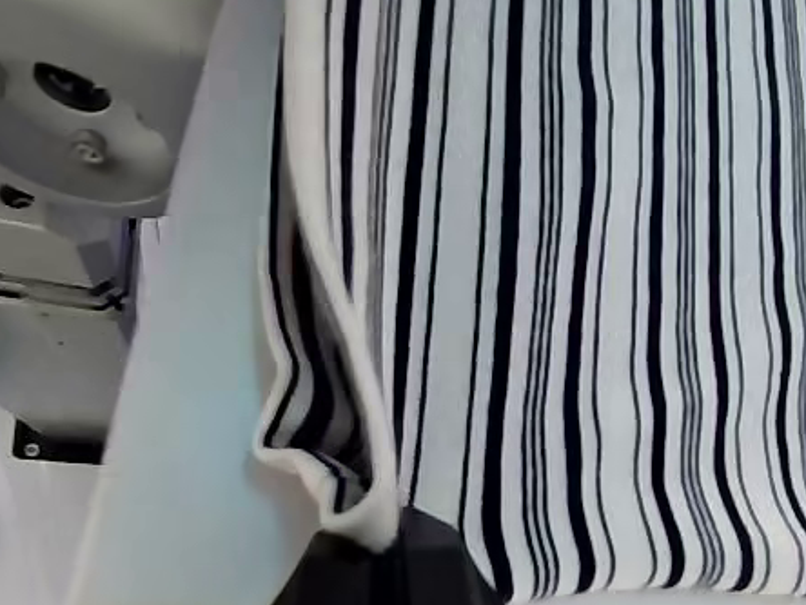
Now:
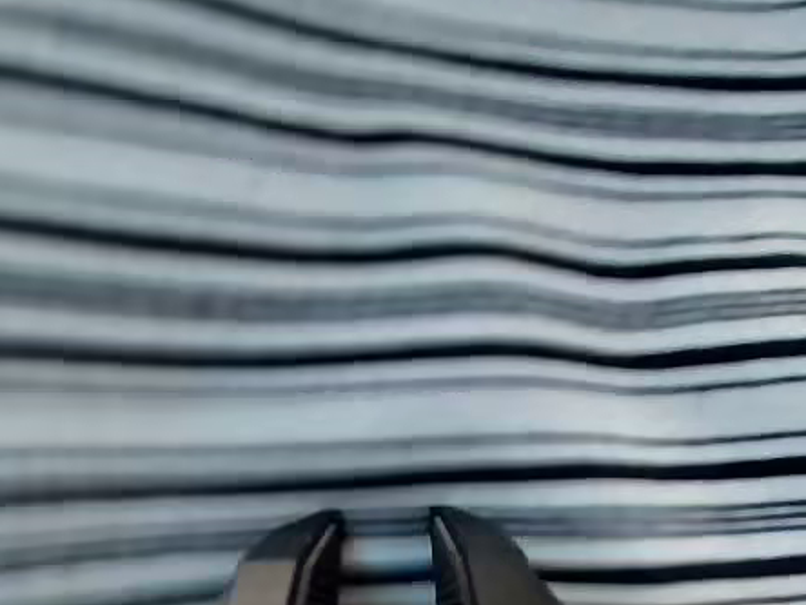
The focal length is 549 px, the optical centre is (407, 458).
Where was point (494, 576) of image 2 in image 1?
on the gripper
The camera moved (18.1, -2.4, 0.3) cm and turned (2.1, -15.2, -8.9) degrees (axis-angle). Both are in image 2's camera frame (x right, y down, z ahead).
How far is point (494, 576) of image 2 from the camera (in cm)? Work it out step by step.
Match in image 1: it moves with the camera, so can't triangulate
Depth ≈ 7.6 cm
